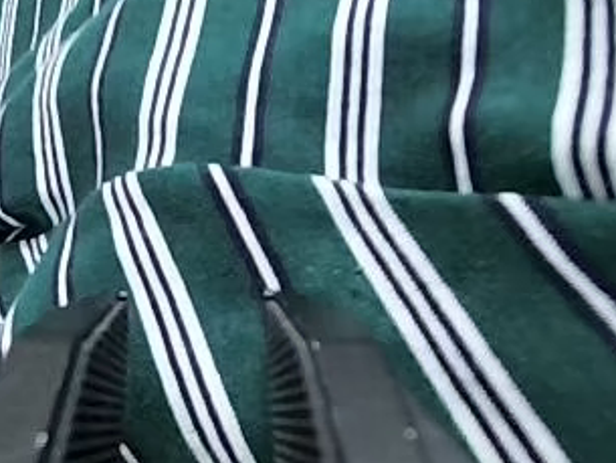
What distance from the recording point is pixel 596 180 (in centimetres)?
10.3

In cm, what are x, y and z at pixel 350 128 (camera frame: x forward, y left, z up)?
(12.2, -0.8, 2.0)

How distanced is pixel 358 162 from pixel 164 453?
0.064 meters

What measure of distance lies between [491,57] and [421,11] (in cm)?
2.0

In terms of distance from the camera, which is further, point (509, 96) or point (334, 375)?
point (509, 96)

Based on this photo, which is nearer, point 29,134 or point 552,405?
point 552,405

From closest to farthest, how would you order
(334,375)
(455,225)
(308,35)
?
1. (334,375)
2. (455,225)
3. (308,35)

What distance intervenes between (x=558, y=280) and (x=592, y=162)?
2.1 centimetres

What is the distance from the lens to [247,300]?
0.103 meters

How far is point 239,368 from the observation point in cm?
10.1

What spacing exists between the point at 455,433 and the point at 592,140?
0.049 metres

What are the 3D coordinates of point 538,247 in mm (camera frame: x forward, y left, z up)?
(95, -32, -2)

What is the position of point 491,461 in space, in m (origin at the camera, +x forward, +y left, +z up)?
(0.089, -0.024, -0.031)

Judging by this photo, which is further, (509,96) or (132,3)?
(132,3)

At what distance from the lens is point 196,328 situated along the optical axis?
0.104m

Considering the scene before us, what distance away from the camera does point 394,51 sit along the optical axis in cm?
12.1

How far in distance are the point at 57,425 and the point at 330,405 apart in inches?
1.12

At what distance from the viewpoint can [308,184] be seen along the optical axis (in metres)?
0.105

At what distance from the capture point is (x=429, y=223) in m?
0.097

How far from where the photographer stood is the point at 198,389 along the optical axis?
0.102 meters

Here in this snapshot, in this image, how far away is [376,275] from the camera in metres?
0.098

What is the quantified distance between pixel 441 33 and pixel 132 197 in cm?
6.3

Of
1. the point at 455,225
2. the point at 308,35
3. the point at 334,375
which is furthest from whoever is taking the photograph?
the point at 308,35
